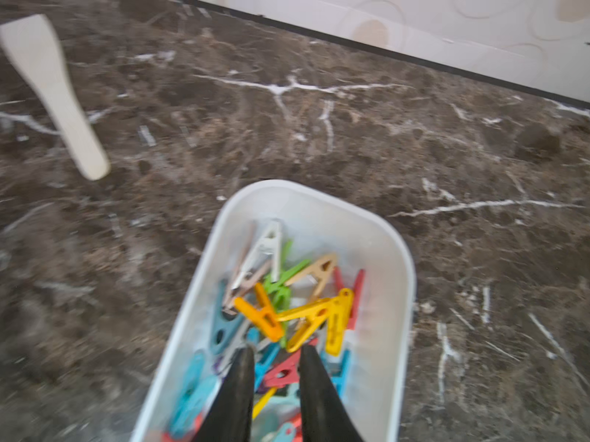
> distance from camera to pixel column 41, row 161?
0.227m
> distance from camera to pixel column 186, row 38?
0.301m
> distance from camera to pixel column 261, row 165?
0.278m
> distance from camera to pixel column 386, row 76?
0.354m
> distance from camera to pixel column 448, row 79?
0.377m
> distance from camera to pixel column 87, row 32?
0.274m
> I want to know how far pixel column 11, row 306 is from the camera.
0.193m
